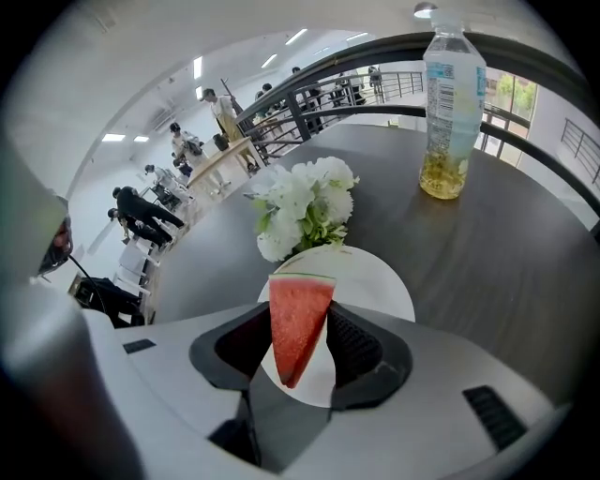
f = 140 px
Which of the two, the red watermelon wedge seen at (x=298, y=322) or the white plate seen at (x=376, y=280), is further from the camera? The white plate.
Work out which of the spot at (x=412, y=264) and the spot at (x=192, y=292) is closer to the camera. The spot at (x=412, y=264).
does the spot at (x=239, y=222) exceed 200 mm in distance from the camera Yes.
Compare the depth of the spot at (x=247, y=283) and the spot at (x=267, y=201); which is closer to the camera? The spot at (x=267, y=201).
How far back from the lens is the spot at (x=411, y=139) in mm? 241 mm.
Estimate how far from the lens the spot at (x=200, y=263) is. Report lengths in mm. 256 mm.
